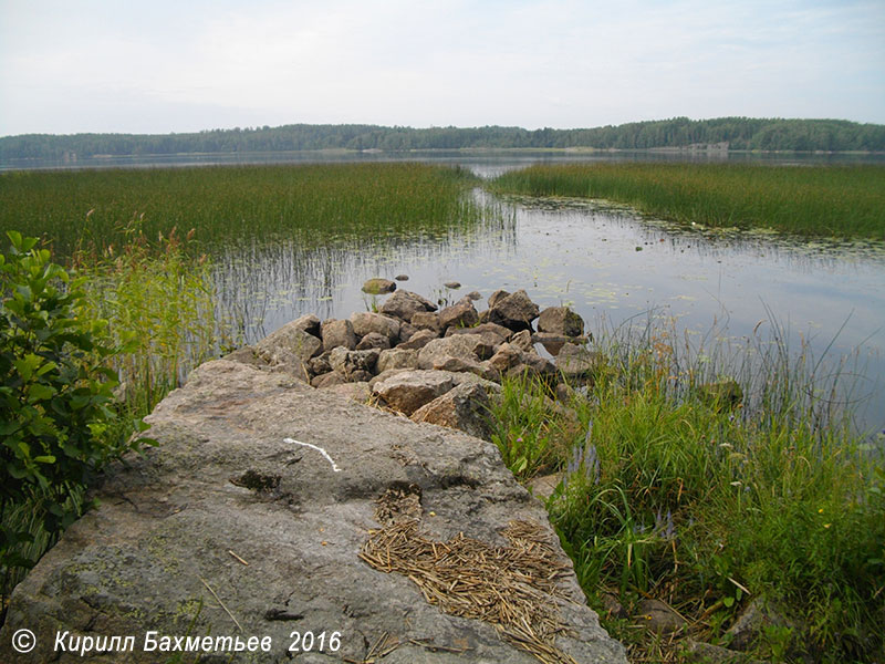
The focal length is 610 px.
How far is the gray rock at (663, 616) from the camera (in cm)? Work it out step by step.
Edge pixels: (641, 601), (676, 631)
Real size ≈ 19.7 cm
Size in pixels = sqrt((676 - 641)^2 + (631 - 601)^2) = 46 px
Depth = focal length * real size / size in pixels = 610 * 19.7 / 46 = 261.2 cm
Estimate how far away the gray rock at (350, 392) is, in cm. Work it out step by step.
Edge pixels: (323, 387), (370, 387)
Real size ≈ 34.3 cm
Size in pixels = 370 - 323 = 47 px
Depth = focal length * real size / size in pixels = 610 * 34.3 / 47 = 445.2 cm
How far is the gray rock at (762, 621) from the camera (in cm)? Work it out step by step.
Edge pixels: (724, 641), (790, 617)
Real size ≈ 27.8 cm
Size in pixels = sqrt((790 - 724)^2 + (641 - 617)^2) = 70 px
Depth = focal length * real size / size in pixels = 610 * 27.8 / 70 = 242.3 cm
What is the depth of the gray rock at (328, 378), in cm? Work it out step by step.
Edge pixels: (311, 385), (344, 376)
Real size ≈ 32.7 cm
Size in pixels = sqrt((344 - 311)^2 + (385 - 376)^2) = 34 px
Depth = focal length * real size / size in pixels = 610 * 32.7 / 34 = 586.7 cm
